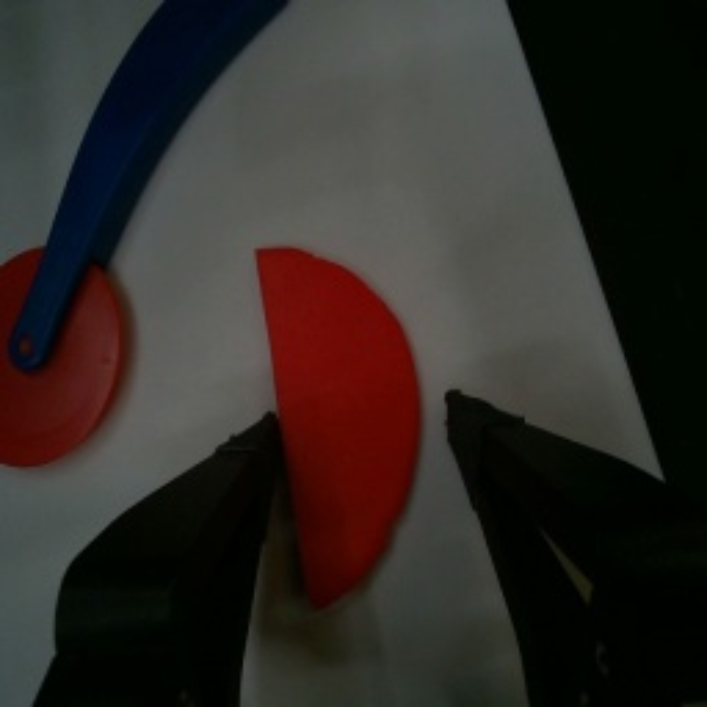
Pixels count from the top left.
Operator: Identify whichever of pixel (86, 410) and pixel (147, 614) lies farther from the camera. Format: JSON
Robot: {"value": "pixel (86, 410)"}
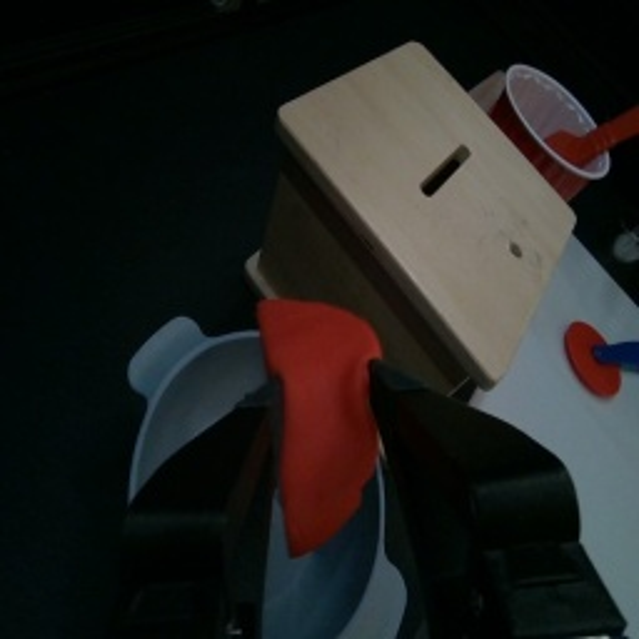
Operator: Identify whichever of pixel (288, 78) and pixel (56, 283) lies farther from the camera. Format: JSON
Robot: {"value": "pixel (288, 78)"}
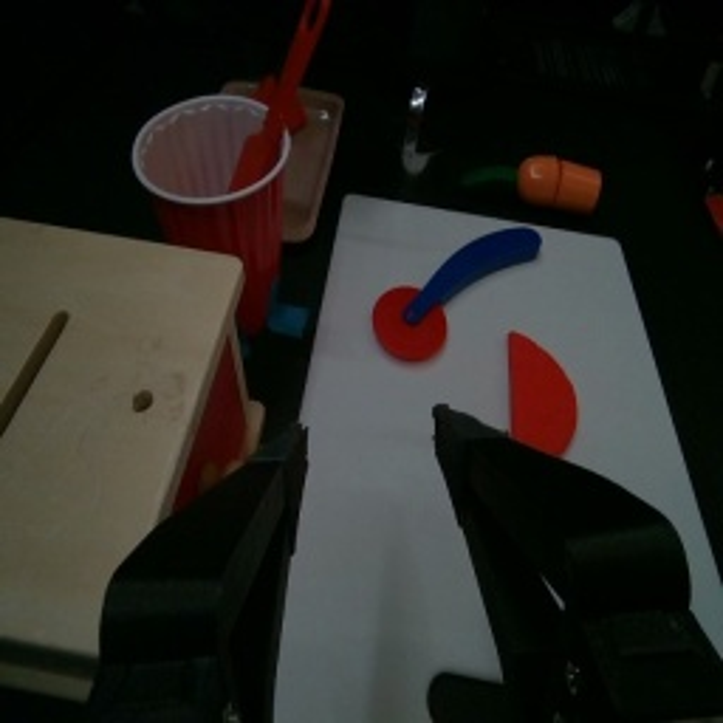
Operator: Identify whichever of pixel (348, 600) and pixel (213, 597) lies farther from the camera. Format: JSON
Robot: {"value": "pixel (348, 600)"}
